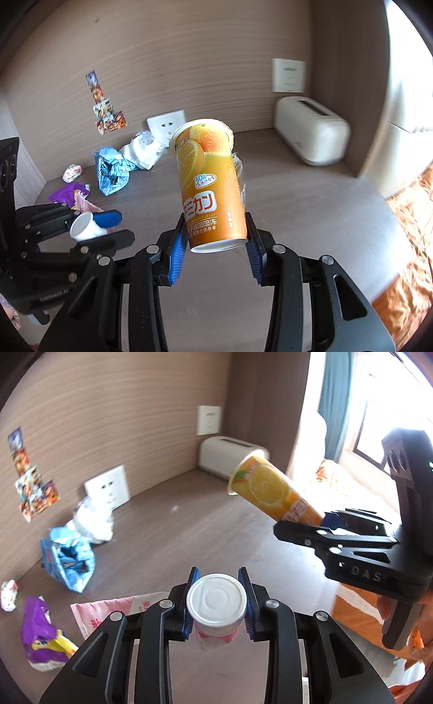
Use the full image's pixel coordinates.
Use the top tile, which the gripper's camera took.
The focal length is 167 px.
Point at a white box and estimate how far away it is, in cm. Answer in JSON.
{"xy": [311, 130], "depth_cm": 25.1}
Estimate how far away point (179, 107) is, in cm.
34.3
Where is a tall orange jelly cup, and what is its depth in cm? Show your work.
Pixel: (208, 184)
Endpoints: (180, 189), (237, 181)
Apparent size = sqrt((237 - 180)**2 + (189 - 181)**2) = 58 px
Actual size ~ 3.7 cm
Distance from the camera = focal length * actual size / apparent size = 167 * 3.7 / 58 = 10.7 cm
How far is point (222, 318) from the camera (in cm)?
13.5
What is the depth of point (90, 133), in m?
0.331
